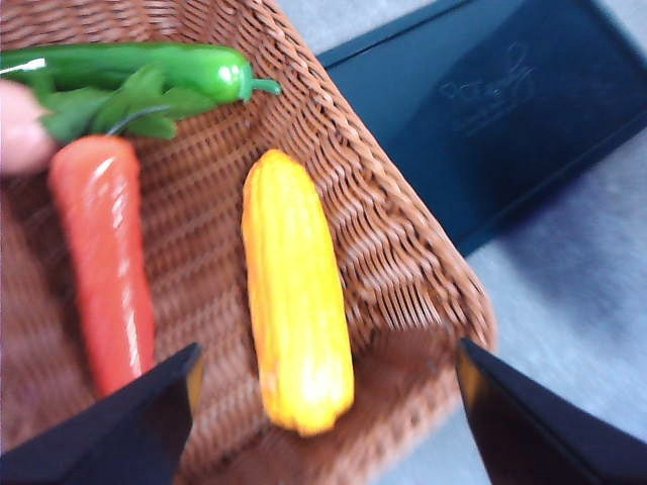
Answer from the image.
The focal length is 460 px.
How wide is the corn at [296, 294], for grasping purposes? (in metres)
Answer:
It measures about 0.046m.
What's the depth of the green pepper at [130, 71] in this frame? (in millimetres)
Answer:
About 235mm from the camera.
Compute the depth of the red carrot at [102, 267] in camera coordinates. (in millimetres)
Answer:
Somewhere near 211mm.
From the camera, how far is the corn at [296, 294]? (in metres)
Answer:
About 0.211m.
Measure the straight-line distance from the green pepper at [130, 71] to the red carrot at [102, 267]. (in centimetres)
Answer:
Approximately 10.2cm.
